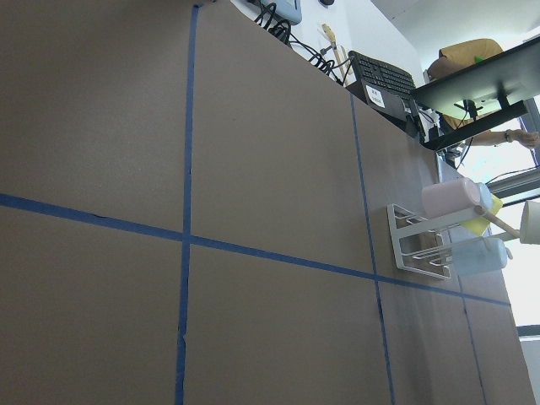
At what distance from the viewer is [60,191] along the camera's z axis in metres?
0.350

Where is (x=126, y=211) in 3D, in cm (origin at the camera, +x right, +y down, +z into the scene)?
(-14.3, 0.7, 38.9)

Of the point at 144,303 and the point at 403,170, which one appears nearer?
the point at 144,303

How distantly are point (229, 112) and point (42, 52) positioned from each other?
236mm

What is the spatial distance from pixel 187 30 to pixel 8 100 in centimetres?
26.6

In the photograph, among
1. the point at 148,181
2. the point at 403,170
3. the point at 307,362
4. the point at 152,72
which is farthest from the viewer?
the point at 403,170

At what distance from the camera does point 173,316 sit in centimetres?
39.2

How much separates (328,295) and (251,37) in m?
0.425

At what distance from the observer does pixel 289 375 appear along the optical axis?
1.578ft

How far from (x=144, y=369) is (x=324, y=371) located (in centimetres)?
26.3

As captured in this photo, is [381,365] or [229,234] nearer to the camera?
[229,234]

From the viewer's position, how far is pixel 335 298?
59.2cm

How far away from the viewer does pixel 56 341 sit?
313 mm

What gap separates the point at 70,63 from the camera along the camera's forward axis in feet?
1.290

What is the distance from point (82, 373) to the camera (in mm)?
320

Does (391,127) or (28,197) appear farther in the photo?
(391,127)

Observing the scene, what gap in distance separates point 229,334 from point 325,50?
83.0 cm

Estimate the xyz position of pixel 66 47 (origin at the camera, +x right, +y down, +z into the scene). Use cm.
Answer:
(-20.7, -15.9, 39.6)

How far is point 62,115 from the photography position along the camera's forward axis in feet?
1.219

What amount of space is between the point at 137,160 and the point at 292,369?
310 millimetres

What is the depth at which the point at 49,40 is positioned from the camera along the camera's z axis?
384 mm

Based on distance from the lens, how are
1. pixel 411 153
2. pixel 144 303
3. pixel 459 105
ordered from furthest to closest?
pixel 459 105 → pixel 411 153 → pixel 144 303

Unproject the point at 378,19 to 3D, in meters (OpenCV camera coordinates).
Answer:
(0.397, -0.680, 1.441)
